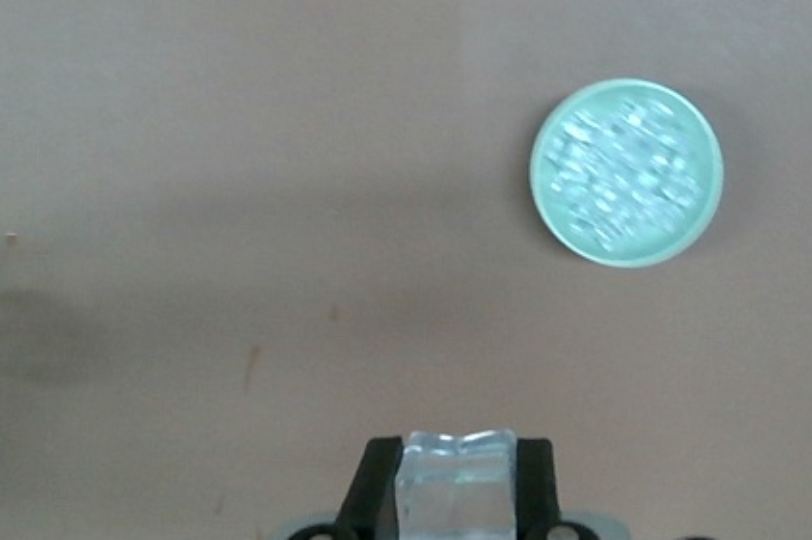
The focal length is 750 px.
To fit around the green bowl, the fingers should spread 13.7 cm.
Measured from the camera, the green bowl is 55.7 cm away.
